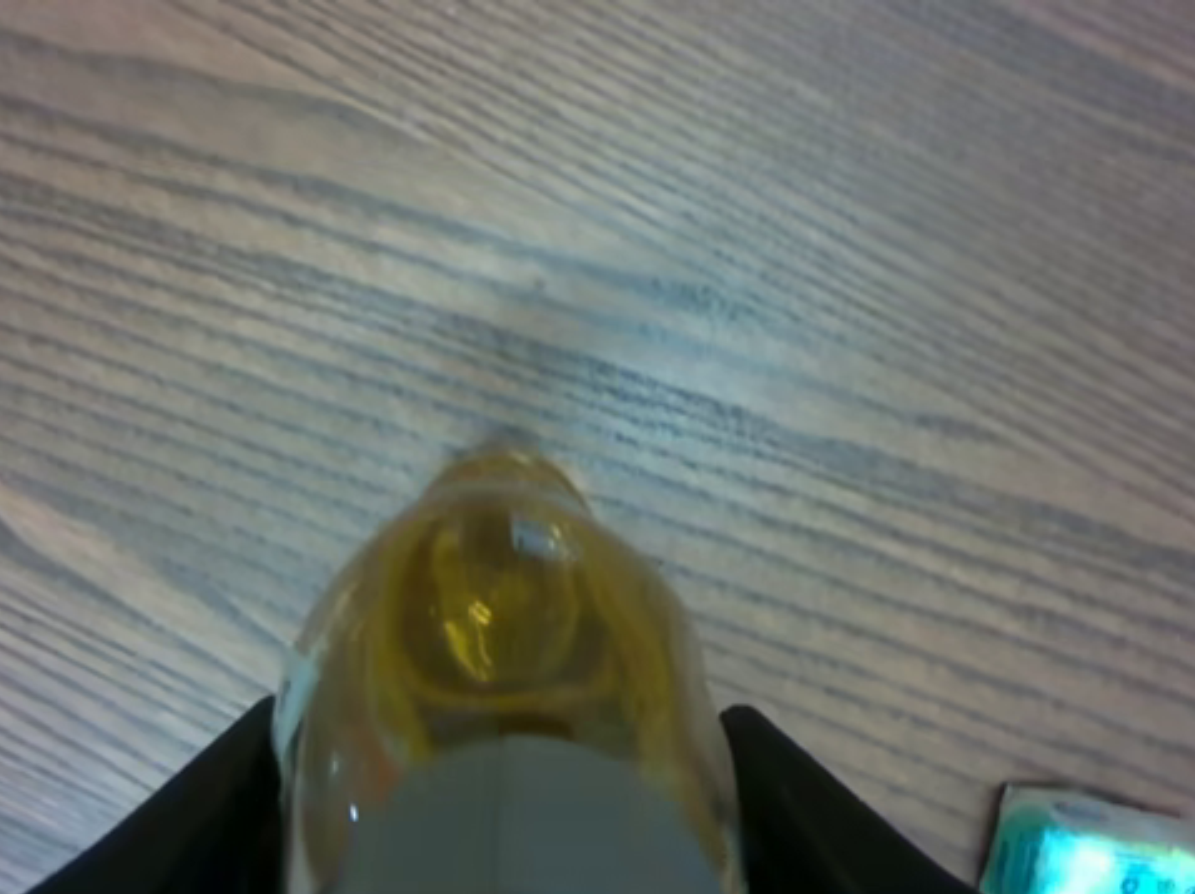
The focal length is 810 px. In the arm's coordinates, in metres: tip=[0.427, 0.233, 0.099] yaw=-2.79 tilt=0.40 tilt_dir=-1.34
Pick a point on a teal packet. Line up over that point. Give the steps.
Teal packet: at (1081, 850)
Going straight down, the gripper lands at: (510, 578)
Error right in the picture ≈ 0.126 m
Error up in the picture ≈ -0.056 m
Picture right, in the arm's axes = (cos(yaw), sin(yaw)) = (cos(-2.79), sin(-2.79)) = (-0.939, -0.344)
Picture up, in the arm's axes = (-sin(yaw), cos(yaw)) = (0.344, -0.939)
Move = error right × picture right + error up × picture up = 0.126 × (-0.939, -0.344) + (-0.056) × (0.344, -0.939) = (-0.138, 0.009) m
Goal = tip + move = (0.427, 0.233) + (-0.138, 0.009) = (0.289, 0.242) m
Length of the move = √((-0.138)² + 0.009²) = 0.138 m
Lined up to begin with (within 0.02 m)? 0.138 ≥ 0.02, so no
